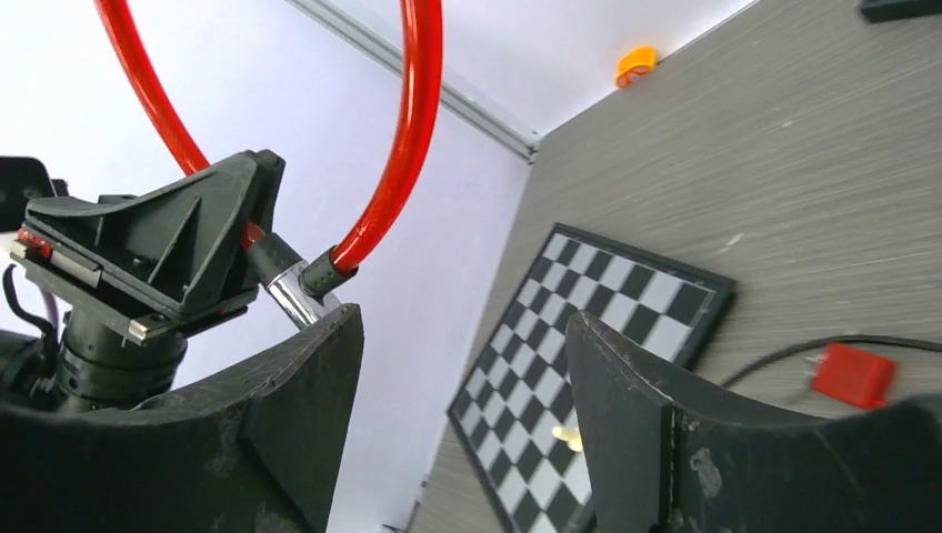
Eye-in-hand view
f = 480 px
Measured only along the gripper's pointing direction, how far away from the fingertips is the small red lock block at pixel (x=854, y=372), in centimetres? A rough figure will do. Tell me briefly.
Something like 5 cm.

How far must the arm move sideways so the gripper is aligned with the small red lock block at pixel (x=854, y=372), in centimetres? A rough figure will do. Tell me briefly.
Just about 23 cm right.

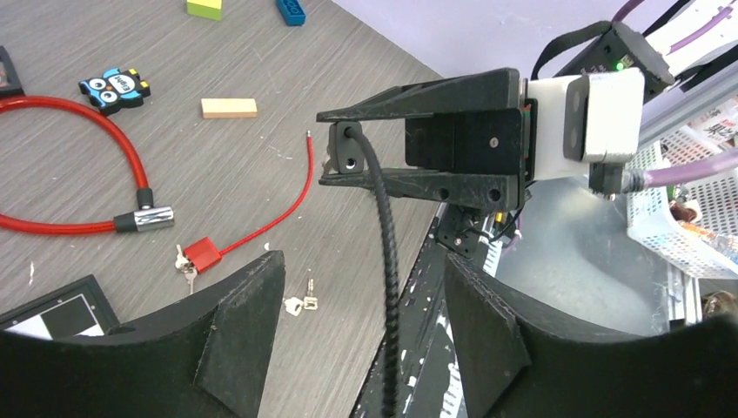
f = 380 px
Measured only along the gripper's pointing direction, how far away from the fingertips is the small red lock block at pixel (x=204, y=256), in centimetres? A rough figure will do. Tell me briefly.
Something like 16 cm.

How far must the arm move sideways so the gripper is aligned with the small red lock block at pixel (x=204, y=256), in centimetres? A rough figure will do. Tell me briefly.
Just about 19 cm left.

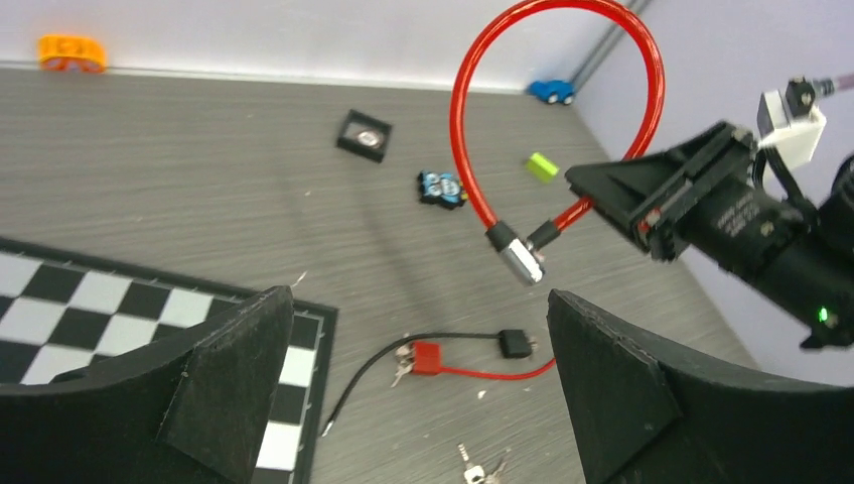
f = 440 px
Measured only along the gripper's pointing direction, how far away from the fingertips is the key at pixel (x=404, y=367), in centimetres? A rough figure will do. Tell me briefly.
Something like 12 cm.

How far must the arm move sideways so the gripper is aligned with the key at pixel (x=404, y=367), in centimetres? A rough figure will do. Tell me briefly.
Just about 2 cm left.

